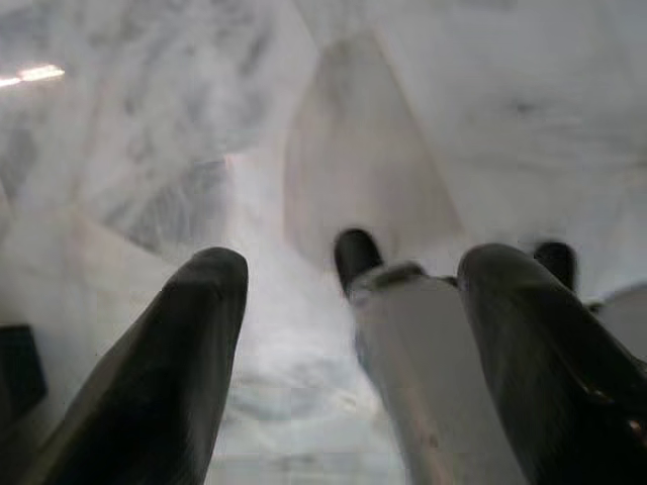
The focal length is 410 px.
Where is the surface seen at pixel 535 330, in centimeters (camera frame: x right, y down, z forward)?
(3.6, 1.5, 6.9)

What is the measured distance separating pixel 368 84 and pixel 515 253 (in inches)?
23.29

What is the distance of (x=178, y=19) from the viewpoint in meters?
0.642

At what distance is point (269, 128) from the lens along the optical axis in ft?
2.100

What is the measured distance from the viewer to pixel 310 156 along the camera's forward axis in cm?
63.7

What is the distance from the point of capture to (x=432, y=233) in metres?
0.629

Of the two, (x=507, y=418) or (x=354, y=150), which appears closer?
(x=507, y=418)

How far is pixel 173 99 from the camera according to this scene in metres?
0.647

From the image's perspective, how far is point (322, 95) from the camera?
0.635 meters

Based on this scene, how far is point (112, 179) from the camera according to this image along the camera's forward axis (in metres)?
0.654

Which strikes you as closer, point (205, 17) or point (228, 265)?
point (228, 265)

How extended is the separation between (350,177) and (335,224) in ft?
0.253

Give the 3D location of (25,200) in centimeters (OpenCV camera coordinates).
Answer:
(-48.7, -6.4, 65.9)

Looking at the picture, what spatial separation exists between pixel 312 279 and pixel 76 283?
38.7cm

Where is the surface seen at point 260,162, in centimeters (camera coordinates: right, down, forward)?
(-10.3, -12.2, 64.2)

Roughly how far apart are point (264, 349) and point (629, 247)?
57.8 centimetres

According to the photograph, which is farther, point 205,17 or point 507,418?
point 205,17

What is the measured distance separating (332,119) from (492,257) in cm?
57.6

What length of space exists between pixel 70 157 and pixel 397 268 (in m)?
0.608

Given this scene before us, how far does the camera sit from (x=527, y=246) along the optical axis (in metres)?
0.619

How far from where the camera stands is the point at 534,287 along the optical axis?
0.075 m
